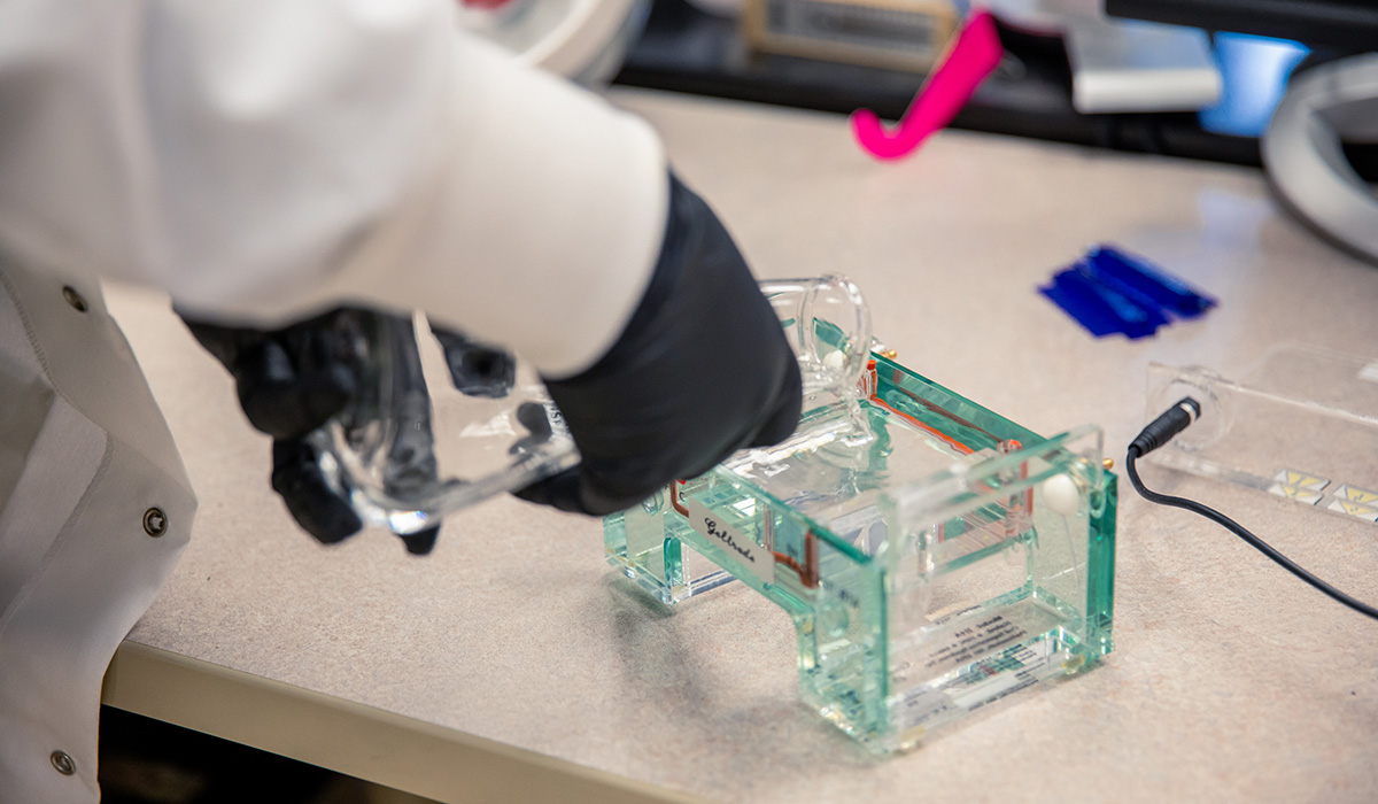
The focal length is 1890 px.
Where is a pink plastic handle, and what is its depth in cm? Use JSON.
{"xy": [936, 93], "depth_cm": 108.9}
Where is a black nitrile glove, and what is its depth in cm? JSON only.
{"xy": [676, 377], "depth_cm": 60.2}
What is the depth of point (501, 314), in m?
0.572
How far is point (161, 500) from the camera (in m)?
0.732
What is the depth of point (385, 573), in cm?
76.2
